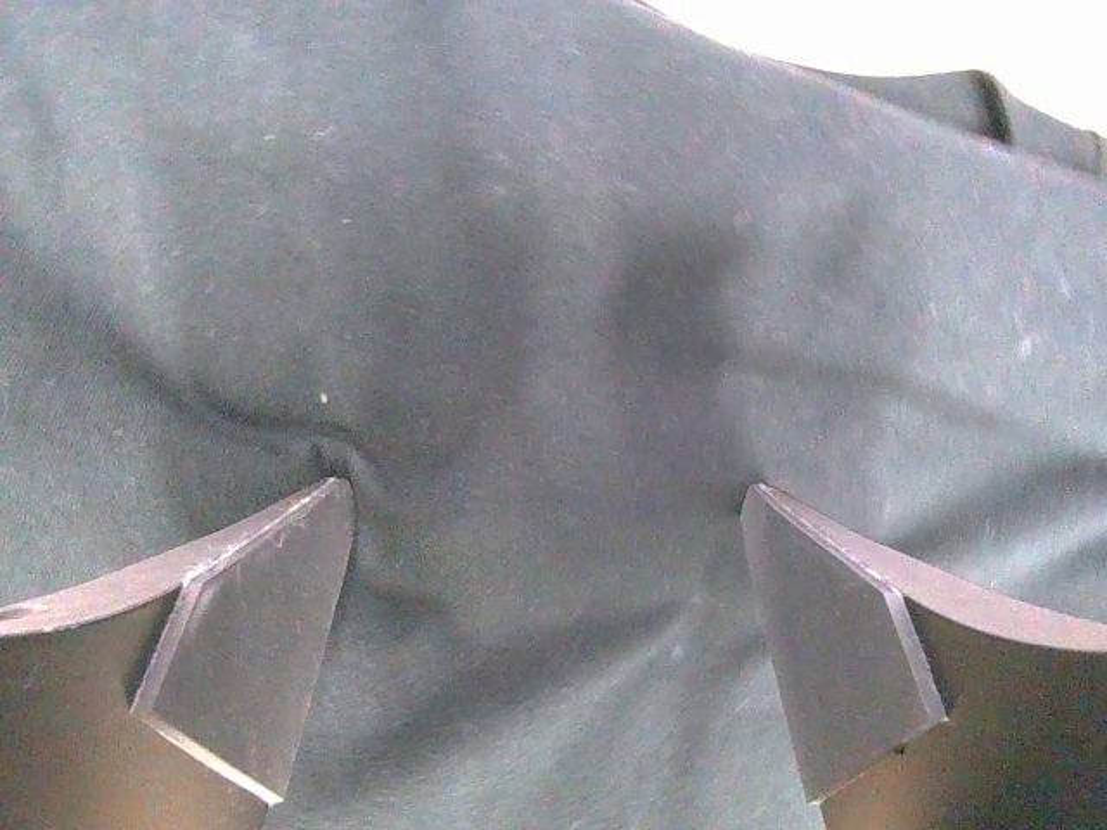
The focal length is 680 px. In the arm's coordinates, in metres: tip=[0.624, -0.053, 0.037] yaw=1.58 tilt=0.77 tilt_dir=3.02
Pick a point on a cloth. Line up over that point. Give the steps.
Cloth: pixel (556, 272)
Where the gripper would land: (543, 495)
Error right in the image ≈ 0.002 m
Error up in the image ≈ 0.048 m
Image right, in the arm's axes = (cos(yaw), sin(yaw)) = (cos(1.58), sin(1.58)) = (-0.009, 1.000)
Image up, in the arm's axes = (-sin(yaw), cos(yaw)) = (-1.000, -0.009)
Move = error right × image right + error up × image up = 0.002 × (-0.009, 1.000) + 0.048 × (-1.000, -0.009) = (-0.048, 0.002) m
New position = tip + move = (0.624, -0.053) + (-0.048, 0.002) = (0.576, -0.051) m
Length of the move = √((-0.048)² + 0.002²) = 0.048 m
Lined up before moving (within 0.02 m)? 0.048 ≥ 0.02, so no
